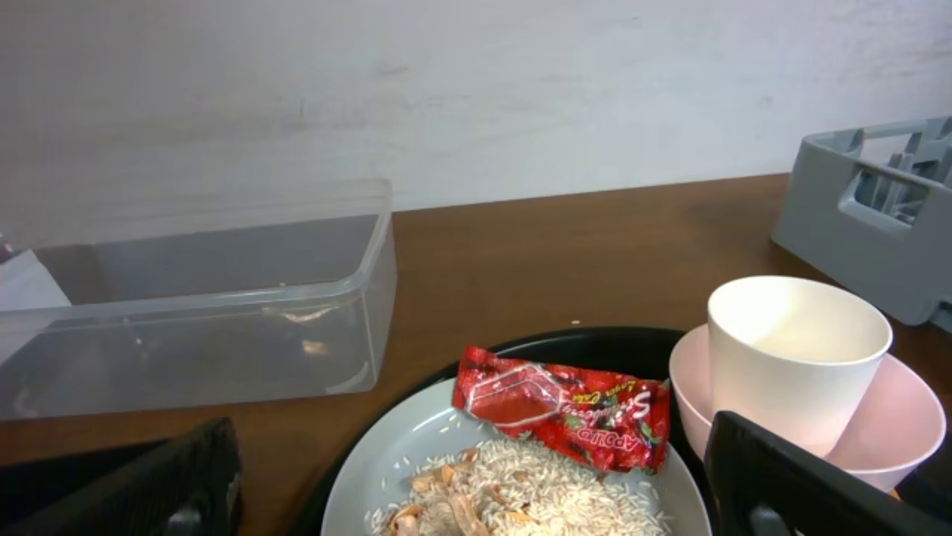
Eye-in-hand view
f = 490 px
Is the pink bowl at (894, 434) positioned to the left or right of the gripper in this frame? right
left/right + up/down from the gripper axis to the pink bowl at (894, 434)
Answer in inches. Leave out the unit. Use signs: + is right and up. 8.4, -4.4
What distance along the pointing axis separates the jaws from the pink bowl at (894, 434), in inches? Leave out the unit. 4.4
